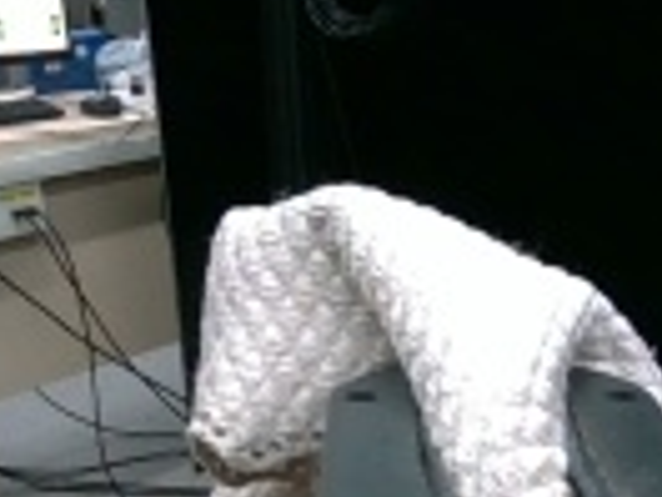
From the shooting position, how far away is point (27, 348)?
184.3cm

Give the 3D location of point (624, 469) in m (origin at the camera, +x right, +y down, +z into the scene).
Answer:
(0.024, 0.018, 0.084)

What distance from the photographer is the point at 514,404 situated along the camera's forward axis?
92 mm

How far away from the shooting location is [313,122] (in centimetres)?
160.7

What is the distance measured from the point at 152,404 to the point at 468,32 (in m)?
1.13

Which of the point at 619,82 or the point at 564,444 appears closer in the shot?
the point at 564,444

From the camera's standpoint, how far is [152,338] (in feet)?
6.49

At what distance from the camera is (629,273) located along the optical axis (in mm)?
1334

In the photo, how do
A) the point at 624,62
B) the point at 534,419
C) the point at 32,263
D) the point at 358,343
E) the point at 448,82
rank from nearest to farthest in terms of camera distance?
the point at 534,419 < the point at 358,343 < the point at 624,62 < the point at 448,82 < the point at 32,263

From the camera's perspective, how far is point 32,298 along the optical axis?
1814mm

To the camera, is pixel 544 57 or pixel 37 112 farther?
pixel 37 112

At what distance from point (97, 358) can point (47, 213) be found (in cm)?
27.8

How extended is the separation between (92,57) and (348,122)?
787 mm

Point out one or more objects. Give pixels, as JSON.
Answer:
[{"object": "cloth", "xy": [383, 318]}]

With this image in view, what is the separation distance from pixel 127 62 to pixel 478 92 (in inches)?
36.06

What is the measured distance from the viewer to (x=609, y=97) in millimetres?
1317

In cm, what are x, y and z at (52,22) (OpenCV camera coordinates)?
(-51.1, -41.0, 211.3)

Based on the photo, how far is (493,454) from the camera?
0.292 feet
